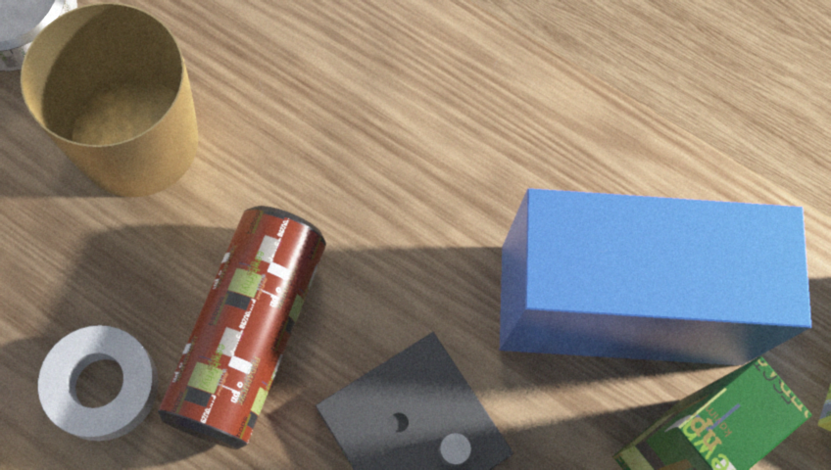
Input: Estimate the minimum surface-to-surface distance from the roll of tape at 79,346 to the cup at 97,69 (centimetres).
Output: 8.5 cm.
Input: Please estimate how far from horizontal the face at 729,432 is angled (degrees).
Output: 0 deg.
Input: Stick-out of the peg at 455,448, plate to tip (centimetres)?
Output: 1.7 cm.
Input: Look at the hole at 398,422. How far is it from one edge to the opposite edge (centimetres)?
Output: 1.2 cm.
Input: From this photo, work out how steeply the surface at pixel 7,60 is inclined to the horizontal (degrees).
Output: 90 deg.
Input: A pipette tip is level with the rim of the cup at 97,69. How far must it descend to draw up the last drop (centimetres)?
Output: 8.5 cm.
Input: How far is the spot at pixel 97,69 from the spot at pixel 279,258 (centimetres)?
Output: 17.6 cm.
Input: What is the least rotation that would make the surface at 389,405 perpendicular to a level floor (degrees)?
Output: 90 deg.
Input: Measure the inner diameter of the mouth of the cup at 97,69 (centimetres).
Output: 8.7 cm.
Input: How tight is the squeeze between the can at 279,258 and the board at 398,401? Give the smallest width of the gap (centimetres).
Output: 2.8 cm.
